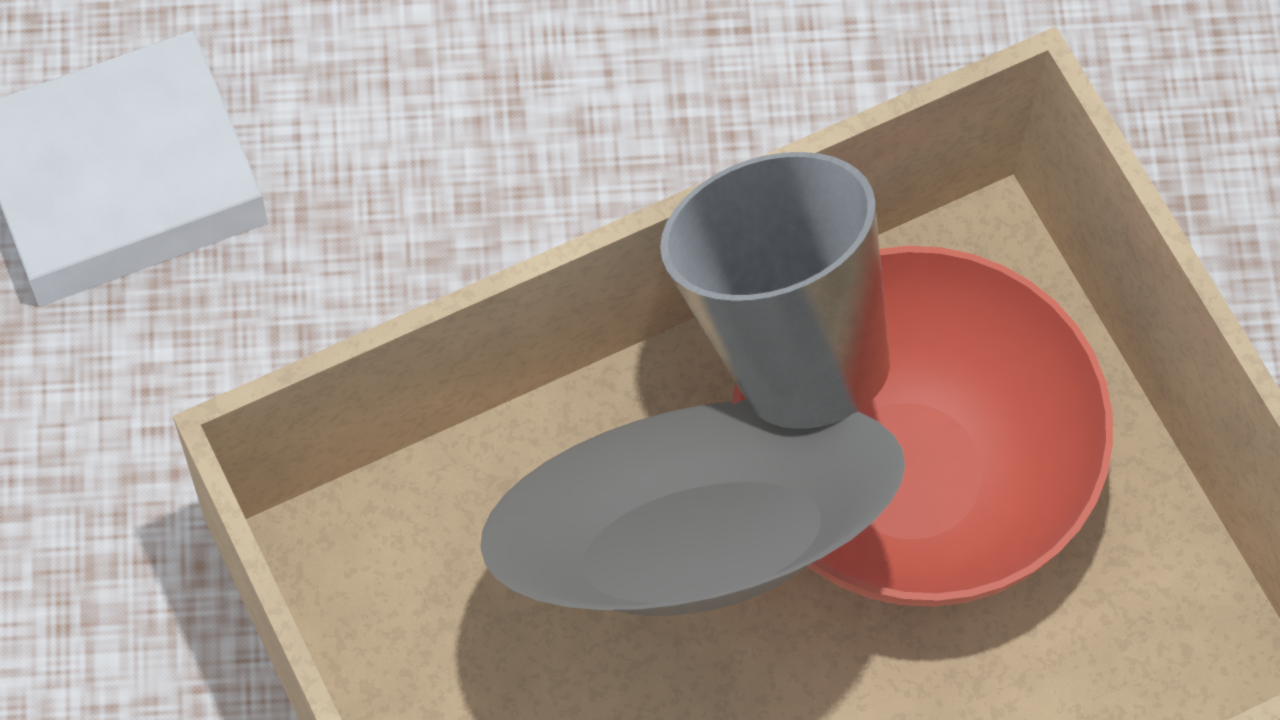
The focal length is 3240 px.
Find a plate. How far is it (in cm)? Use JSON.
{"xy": [689, 510], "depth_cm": 130.6}
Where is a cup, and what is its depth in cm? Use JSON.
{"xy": [773, 245], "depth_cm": 133.1}
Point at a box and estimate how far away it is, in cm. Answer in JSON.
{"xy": [122, 168], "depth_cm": 142.3}
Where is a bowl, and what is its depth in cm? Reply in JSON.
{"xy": [977, 433], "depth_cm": 140.4}
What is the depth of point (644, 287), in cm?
137.0
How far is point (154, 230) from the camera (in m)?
1.411
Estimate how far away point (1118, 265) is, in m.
1.381
